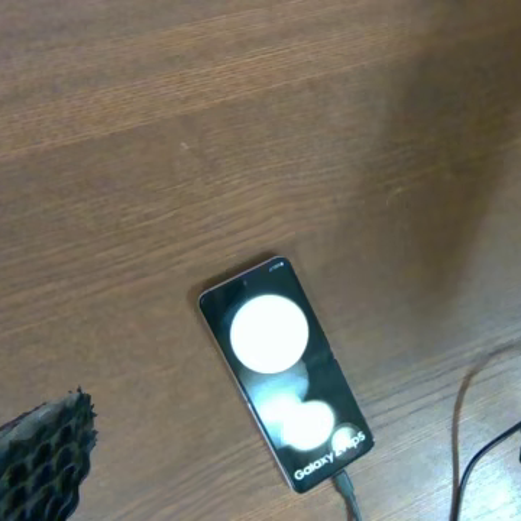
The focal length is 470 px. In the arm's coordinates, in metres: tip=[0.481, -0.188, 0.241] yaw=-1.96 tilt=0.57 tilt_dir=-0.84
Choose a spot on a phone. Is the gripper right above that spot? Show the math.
Phone: pixel (255, 308)
Where the gripper would land: (223, 327)
Error right in the picture ~ 0.022 m
Error up in the picture ~ 0.013 m
Picture right, in the arm's axes = (cos(yaw), sin(yaw)) = (cos(-1.96), sin(-1.96)) = (-0.379, -0.925)
Picture up, in the arm's axes = (-sin(yaw), cos(yaw)) = (0.925, -0.379)
Move = error right * picture right + error up * picture up = 0.022 * (-0.379, -0.925) + 0.013 * (0.925, -0.379) = (0.004, -0.025) m
New position = tip + move = (0.481, -0.188) + (0.004, -0.025) = (0.485, -0.213) m
Length of the move = sqrt(0.004**2 + (-0.025)**2) = 0.025 m
Lined up (within 0.02 m)? 0.025 >= 0.02, so no
